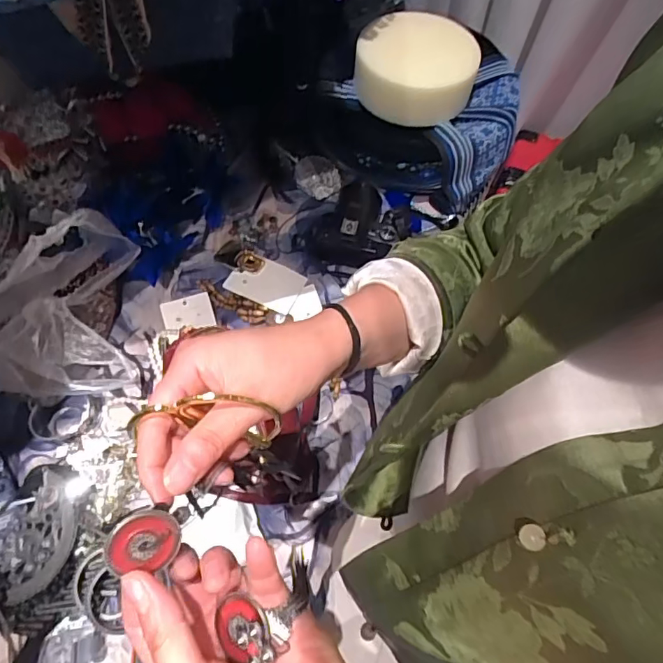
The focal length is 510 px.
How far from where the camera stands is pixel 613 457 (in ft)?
0.676

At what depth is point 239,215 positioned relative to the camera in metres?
0.740

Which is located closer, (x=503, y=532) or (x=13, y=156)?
(x=503, y=532)

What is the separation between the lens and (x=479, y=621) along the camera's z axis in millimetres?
238

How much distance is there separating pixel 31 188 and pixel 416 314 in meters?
0.542

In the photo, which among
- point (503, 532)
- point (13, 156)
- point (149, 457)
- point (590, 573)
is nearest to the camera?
point (590, 573)

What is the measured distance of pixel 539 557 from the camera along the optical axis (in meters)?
0.212

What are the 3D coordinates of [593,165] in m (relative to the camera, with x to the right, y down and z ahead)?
(0.129, -0.082, 0.249)

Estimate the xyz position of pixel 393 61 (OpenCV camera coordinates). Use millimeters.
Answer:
(84, -366, 675)

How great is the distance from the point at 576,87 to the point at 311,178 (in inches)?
21.97

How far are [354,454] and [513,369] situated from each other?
1.342 feet

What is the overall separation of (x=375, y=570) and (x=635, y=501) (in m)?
0.166

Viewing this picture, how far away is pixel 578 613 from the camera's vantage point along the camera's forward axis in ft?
0.646

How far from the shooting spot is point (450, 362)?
1.073 ft

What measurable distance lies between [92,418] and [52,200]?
29.0cm

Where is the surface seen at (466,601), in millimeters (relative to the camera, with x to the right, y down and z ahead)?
(64, 127, 245)

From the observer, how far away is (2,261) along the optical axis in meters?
0.635

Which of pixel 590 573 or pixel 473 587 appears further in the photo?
pixel 473 587

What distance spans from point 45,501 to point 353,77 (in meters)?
0.652

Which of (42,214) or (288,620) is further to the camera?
(42,214)

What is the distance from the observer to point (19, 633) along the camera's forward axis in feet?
1.744

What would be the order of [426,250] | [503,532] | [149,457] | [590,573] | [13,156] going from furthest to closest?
[13,156]
[426,250]
[149,457]
[503,532]
[590,573]

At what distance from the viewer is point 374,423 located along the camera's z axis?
2.082 ft
